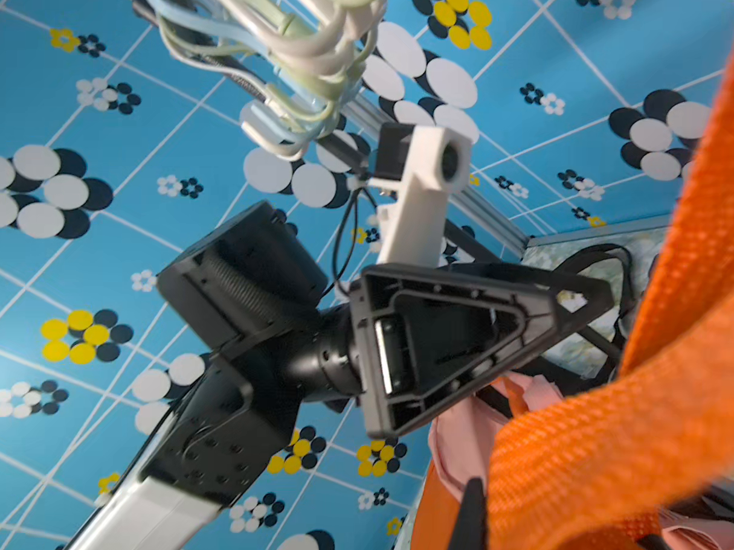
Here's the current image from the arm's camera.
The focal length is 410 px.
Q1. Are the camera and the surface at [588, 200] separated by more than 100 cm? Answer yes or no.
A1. no

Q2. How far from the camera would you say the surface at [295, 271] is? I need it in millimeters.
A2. 260 mm

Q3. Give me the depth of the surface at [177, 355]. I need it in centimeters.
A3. 75.8 cm

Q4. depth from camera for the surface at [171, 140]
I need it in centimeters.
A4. 75.8 cm

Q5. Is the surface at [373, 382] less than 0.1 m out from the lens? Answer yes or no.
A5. no

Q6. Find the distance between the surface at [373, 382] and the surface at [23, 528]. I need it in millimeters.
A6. 766 mm

